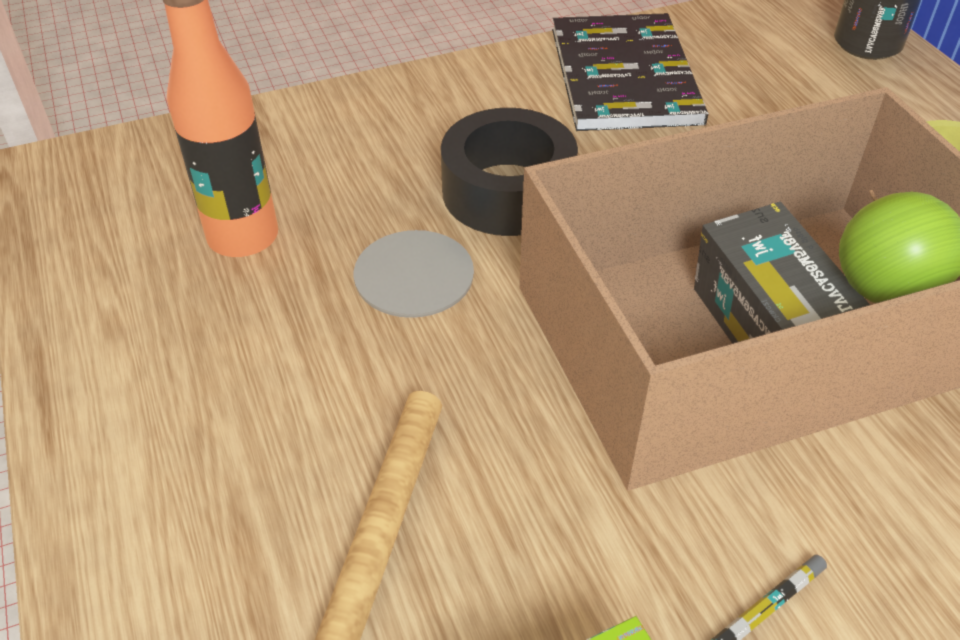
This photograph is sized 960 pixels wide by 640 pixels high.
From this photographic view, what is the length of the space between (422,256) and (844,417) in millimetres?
342

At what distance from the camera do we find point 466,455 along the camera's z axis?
25.82 inches

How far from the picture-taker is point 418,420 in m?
0.645

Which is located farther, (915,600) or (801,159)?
(801,159)

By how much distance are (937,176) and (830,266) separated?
120 millimetres

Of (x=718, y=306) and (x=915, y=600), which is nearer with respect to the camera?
(x=915, y=600)

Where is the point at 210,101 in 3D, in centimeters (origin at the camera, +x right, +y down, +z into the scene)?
(-19.1, -15.5, 68.5)

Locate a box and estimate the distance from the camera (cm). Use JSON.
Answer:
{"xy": [768, 275], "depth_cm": 67.1}

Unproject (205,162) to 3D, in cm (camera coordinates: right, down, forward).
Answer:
(-20.5, -11.7, 71.9)

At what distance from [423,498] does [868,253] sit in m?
0.329

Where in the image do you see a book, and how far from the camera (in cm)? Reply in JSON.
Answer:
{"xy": [627, 73], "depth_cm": 94.6}

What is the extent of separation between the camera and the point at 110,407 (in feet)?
2.245

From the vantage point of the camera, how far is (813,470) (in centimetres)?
64.7

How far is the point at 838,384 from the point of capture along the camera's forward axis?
2.069 feet

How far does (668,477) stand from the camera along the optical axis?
64.2 cm

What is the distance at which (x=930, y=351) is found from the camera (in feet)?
2.104

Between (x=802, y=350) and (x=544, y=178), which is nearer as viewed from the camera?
(x=802, y=350)

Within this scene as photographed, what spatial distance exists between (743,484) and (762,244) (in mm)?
173

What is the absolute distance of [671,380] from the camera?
1.836 ft
